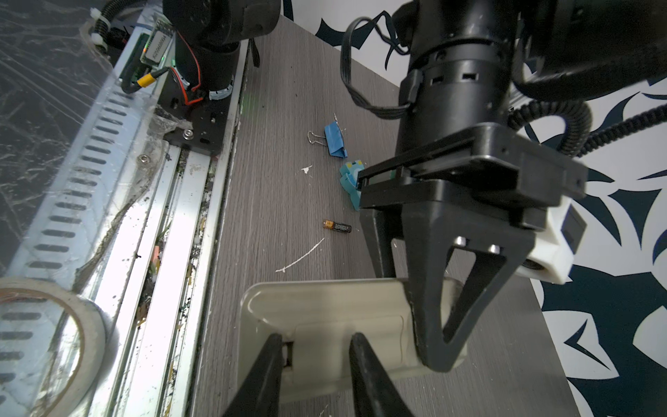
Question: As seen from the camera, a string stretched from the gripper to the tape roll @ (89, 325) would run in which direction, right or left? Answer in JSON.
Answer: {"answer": "left"}

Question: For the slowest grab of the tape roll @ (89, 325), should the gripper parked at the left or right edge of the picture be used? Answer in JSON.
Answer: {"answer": "right"}

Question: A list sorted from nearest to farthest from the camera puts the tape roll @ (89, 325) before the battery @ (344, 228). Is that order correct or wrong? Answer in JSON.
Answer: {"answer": "correct"}

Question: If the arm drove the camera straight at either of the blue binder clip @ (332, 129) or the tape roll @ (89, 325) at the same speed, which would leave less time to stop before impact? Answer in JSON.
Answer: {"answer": "the tape roll"}

